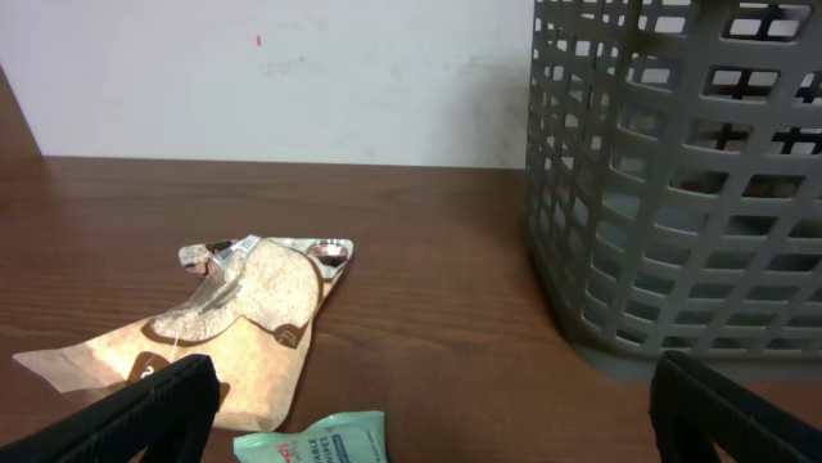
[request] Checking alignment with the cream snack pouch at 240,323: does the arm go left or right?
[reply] left
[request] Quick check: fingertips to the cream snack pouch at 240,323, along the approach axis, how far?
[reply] around 17.7 cm
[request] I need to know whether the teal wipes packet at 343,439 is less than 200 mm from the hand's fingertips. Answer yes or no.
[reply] yes
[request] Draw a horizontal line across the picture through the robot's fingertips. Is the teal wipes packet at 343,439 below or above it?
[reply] below
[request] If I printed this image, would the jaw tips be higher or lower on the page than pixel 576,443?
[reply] higher
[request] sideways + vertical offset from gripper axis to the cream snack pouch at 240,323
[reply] left by 12.8 cm, then down by 12.4 cm
